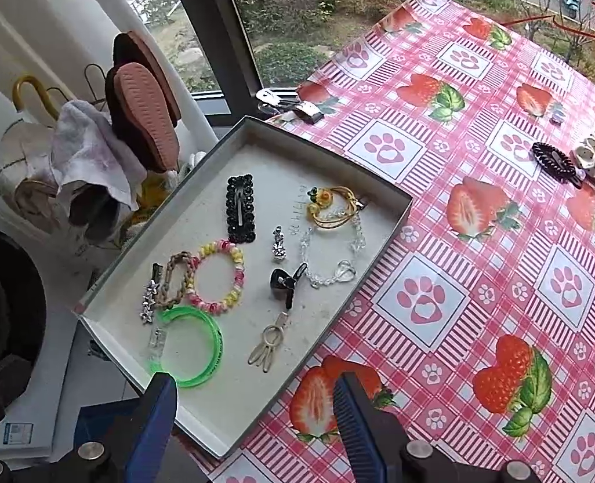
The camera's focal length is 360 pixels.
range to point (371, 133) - 16.1 inches.
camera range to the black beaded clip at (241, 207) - 14.6 inches.
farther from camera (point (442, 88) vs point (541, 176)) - Point (442, 88).
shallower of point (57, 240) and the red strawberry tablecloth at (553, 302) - The red strawberry tablecloth at (553, 302).
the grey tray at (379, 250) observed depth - 12.3 inches.
